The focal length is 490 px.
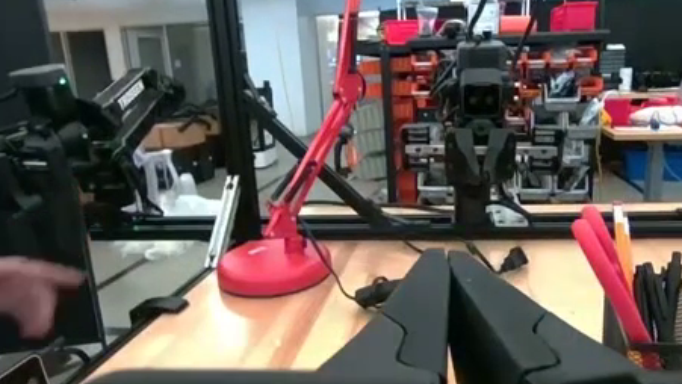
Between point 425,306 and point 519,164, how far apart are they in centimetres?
52.0

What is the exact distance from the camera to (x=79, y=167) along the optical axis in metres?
0.791

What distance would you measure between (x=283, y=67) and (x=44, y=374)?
15.465ft

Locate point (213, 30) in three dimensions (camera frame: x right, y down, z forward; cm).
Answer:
(-17.8, -22.8, 71.7)

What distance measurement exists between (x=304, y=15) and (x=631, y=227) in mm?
4648

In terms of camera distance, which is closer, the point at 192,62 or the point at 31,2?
the point at 31,2

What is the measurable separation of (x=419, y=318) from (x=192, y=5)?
535.5 cm

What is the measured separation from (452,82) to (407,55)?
1946 millimetres

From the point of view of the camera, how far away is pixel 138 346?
0.519 m

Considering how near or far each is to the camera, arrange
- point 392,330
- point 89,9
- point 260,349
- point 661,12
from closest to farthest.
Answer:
point 392,330 → point 260,349 → point 661,12 → point 89,9

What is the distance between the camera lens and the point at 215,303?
23.72 inches

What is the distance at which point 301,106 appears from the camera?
4.978m

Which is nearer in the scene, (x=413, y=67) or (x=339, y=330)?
(x=339, y=330)

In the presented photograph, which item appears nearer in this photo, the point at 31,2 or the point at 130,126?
the point at 130,126

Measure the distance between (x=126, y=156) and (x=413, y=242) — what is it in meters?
0.486

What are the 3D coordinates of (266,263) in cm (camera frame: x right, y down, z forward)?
(-9.1, 9.0, 63.4)

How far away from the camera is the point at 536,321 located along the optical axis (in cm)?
6.9

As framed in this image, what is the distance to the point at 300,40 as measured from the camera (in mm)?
4874

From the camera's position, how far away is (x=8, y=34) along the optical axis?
1658 mm

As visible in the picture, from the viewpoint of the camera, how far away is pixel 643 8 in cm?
385.0

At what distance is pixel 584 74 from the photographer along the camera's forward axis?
2135 millimetres

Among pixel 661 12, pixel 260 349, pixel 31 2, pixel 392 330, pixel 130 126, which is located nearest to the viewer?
pixel 392 330

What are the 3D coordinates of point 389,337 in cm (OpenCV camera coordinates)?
(0.7, 2.0, 6.6)
